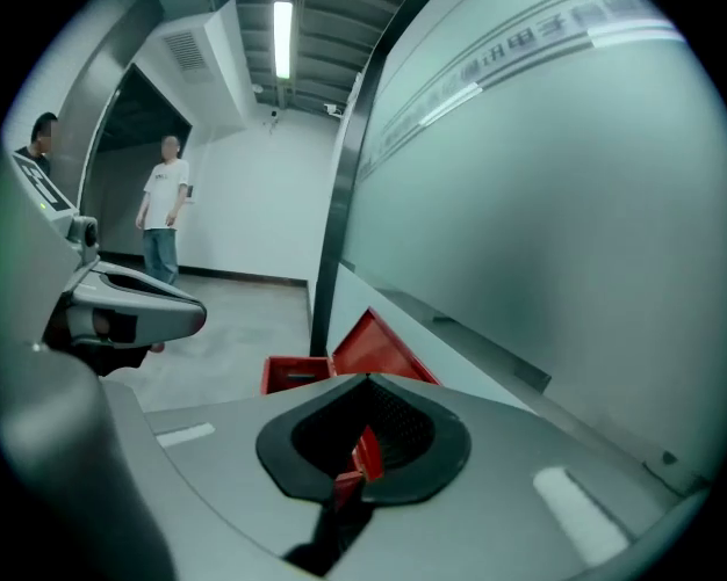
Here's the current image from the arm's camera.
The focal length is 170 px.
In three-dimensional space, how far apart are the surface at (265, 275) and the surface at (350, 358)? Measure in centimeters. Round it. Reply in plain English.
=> The segment joining the surface at (265, 275) and the surface at (350, 358) has a length of 298 cm.
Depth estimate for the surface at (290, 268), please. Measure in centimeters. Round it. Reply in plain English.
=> The surface at (290, 268) appears at a camera distance of 297 cm.
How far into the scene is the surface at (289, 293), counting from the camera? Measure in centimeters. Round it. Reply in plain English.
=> The surface at (289, 293) sits 272 cm from the camera.
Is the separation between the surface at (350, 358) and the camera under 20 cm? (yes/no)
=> No
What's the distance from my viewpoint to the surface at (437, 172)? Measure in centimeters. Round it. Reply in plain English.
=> Relative to the camera, the surface at (437, 172) sits at a depth of 29 cm.
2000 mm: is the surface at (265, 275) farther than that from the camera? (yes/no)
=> Yes
